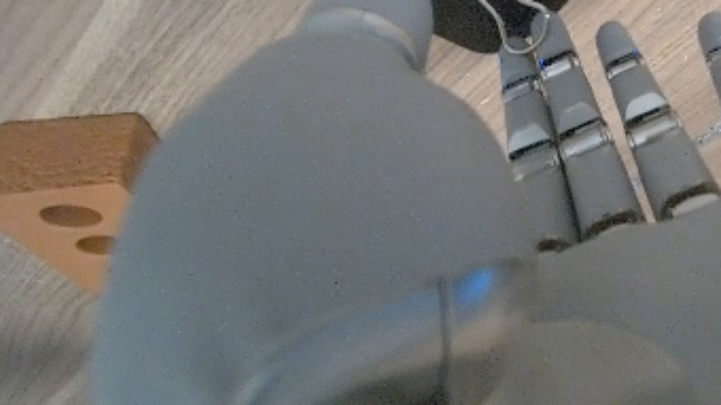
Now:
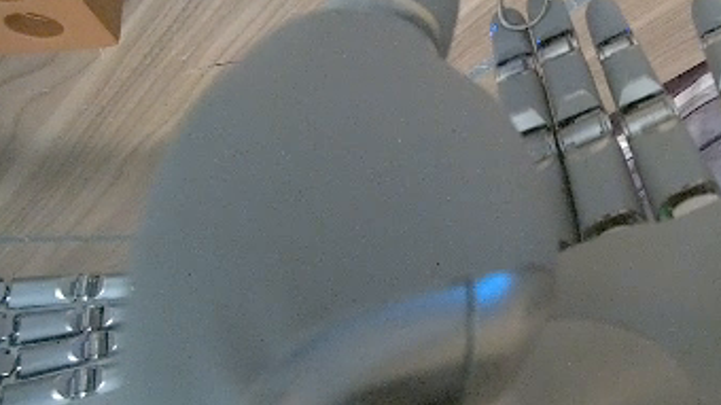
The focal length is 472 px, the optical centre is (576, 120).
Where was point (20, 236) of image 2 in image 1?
out of view
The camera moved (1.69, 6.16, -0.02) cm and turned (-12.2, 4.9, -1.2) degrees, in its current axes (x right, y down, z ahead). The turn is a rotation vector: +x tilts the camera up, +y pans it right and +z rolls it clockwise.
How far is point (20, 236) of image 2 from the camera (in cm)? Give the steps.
In image 1: out of view, so can't triangulate
Estimated depth: about 48.6 cm
